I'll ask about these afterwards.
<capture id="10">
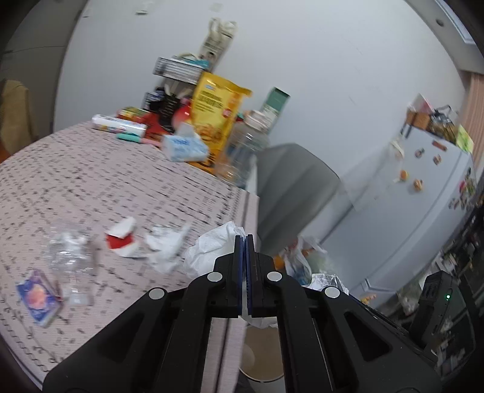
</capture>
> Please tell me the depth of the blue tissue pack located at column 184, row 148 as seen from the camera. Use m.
Around 0.523m.
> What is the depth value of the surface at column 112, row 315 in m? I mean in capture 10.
Around 0.158m.
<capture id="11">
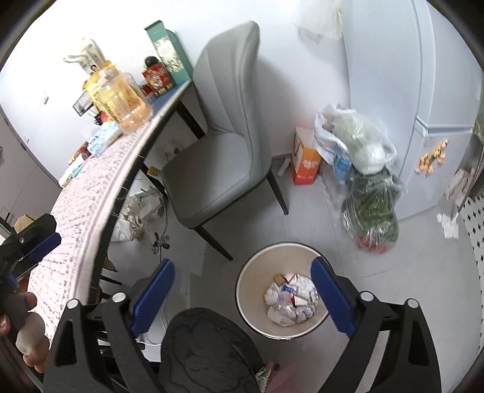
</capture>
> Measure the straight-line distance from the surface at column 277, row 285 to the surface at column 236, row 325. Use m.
Around 0.289m.
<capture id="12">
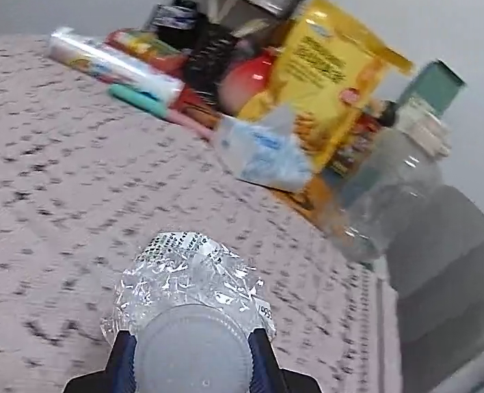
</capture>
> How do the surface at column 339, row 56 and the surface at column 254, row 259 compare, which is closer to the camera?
The surface at column 254, row 259.
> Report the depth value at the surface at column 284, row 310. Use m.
Around 0.391m.
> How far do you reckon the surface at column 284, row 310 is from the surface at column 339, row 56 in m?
Around 0.485m.
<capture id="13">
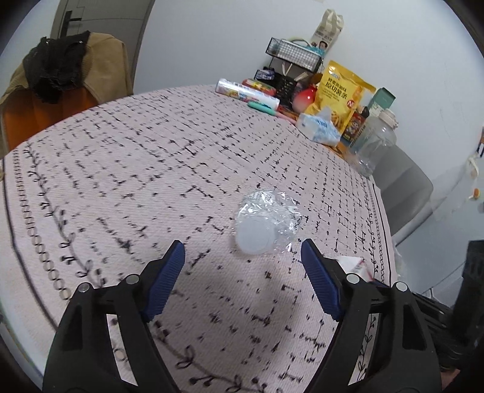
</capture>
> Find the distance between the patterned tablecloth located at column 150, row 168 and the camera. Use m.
Around 0.211m.
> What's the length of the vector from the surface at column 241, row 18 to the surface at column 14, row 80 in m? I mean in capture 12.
Around 0.548m.
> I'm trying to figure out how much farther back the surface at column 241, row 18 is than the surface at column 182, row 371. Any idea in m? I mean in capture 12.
Around 0.738m.
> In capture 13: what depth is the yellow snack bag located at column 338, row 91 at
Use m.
Around 0.557m.
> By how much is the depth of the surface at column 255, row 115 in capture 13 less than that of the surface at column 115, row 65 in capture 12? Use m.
0.092m.
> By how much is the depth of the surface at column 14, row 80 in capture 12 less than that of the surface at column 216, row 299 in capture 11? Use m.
0.426m.
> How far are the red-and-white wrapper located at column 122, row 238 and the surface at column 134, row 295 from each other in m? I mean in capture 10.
Around 0.096m.
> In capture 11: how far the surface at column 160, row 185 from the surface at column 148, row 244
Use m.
Around 0.442m.
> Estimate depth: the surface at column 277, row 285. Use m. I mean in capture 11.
Around 0.613m.
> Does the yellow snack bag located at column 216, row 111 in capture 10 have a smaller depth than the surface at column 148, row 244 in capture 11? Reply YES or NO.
YES.
